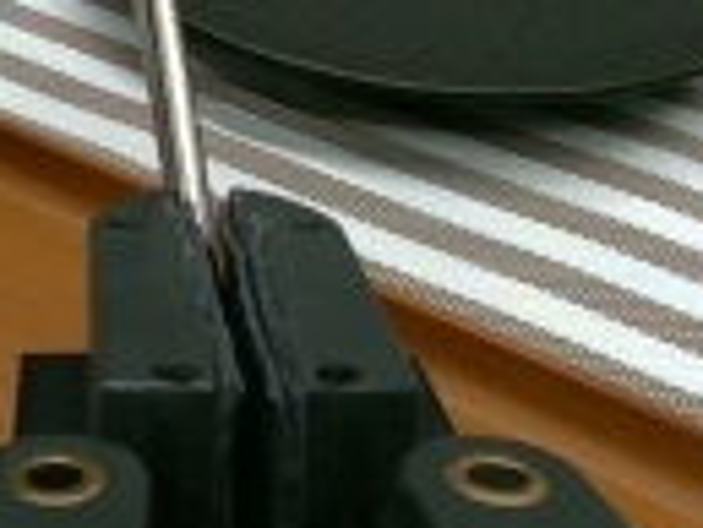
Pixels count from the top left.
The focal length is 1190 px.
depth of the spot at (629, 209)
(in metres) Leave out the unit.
0.29
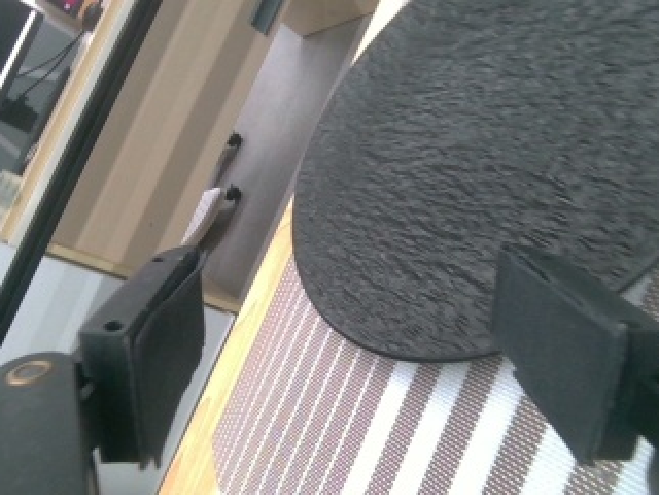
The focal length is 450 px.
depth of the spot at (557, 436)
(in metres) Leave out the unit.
0.15
